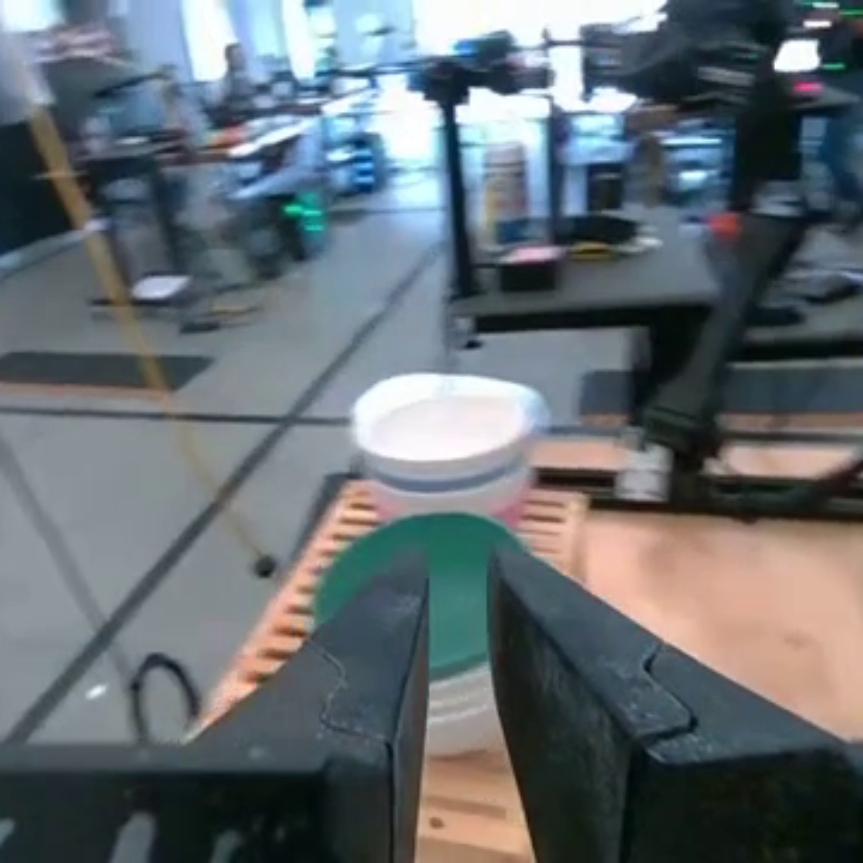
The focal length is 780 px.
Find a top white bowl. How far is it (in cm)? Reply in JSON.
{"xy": [447, 427], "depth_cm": 72.7}
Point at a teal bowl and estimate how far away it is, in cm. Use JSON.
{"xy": [456, 538], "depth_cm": 55.4}
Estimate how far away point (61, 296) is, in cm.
505.0
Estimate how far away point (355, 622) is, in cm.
7.7
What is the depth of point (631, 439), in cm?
110.3
